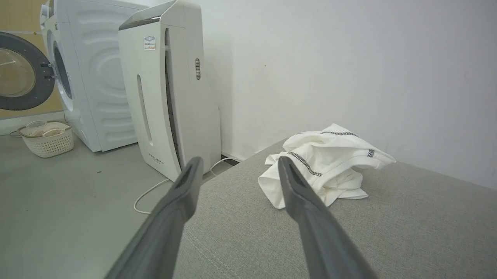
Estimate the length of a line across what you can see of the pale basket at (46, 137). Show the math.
Physical span ≈ 25.1 cm
Endpoints: (41, 120), (53, 156)
Span in the image = √((53 − 41)² + (156 − 120)²) = 38 px
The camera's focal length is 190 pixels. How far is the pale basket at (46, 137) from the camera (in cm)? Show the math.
Distance from the camera = focal length × physical span ÷ span in the image = 190 × 25.1 ÷ 38 = 125.5 cm
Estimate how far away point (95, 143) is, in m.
1.292
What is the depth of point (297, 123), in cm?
86.2
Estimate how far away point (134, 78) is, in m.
0.896
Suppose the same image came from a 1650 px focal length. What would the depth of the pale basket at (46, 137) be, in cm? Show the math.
Distance from the camera = focal length × physical span ÷ span in the image = 1650 × 25.1 ÷ 38 = 1089.9 cm
